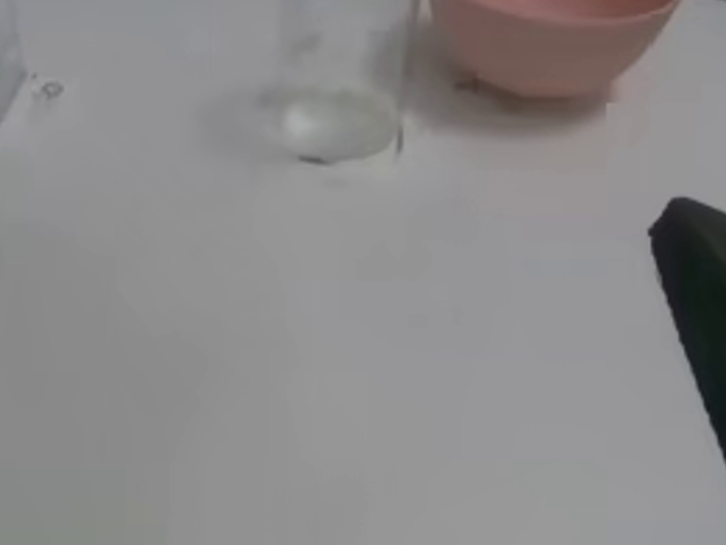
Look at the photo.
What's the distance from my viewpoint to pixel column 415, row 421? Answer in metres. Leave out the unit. 0.378
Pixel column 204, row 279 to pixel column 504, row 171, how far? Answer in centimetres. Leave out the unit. 18.4
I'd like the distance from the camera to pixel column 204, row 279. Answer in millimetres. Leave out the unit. 428
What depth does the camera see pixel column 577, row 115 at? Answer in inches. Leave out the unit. 22.1
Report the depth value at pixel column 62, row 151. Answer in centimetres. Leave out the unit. 49.2
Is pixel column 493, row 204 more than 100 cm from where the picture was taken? No.
